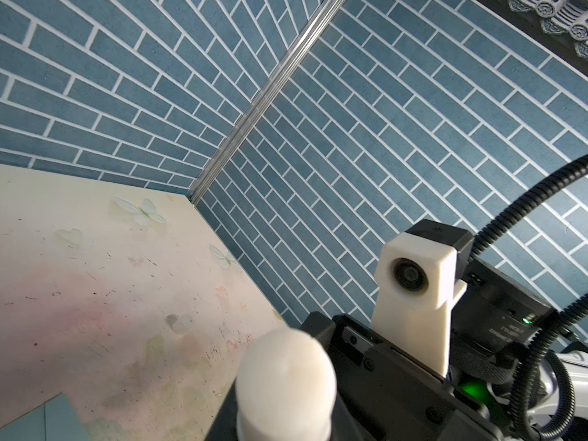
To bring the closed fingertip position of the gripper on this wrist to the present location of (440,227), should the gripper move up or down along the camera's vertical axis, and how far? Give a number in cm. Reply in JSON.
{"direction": "up", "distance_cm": 5.4}

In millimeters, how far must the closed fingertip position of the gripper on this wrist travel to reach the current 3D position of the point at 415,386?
71

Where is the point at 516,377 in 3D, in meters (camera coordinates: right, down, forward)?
(0.139, 0.092, 0.156)

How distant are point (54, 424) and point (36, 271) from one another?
0.188 metres

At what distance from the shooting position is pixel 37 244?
1.086 feet

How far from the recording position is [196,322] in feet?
1.453

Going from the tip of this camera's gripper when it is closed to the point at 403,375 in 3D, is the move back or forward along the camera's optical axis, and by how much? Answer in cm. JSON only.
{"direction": "forward", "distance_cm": 3.0}

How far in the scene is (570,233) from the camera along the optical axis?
1.839ft

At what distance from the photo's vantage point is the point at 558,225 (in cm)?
56.6

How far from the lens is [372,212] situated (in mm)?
678

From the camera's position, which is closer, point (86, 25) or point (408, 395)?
point (408, 395)

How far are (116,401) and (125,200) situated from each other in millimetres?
402

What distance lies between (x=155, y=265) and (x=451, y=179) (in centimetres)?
69.4

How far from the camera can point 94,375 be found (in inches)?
10.62

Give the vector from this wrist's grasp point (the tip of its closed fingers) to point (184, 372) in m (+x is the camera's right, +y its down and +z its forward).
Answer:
(-0.163, 0.160, 0.265)

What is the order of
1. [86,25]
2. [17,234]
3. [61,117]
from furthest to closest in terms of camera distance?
[61,117]
[86,25]
[17,234]

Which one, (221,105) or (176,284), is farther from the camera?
(221,105)

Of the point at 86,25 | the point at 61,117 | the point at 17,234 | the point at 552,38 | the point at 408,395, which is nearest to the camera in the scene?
the point at 408,395

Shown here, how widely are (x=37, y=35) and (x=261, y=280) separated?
2.130 feet

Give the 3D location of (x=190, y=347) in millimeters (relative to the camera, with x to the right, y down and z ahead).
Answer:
(-176, 202, 396)

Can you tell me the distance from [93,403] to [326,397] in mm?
336

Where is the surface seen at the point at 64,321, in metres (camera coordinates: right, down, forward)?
(-0.292, 0.119, 0.288)

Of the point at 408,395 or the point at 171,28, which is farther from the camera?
the point at 171,28

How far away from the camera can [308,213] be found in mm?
729

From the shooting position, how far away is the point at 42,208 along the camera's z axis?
0.379 metres

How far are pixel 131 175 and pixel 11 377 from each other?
1.573 feet

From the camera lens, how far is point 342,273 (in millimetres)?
697
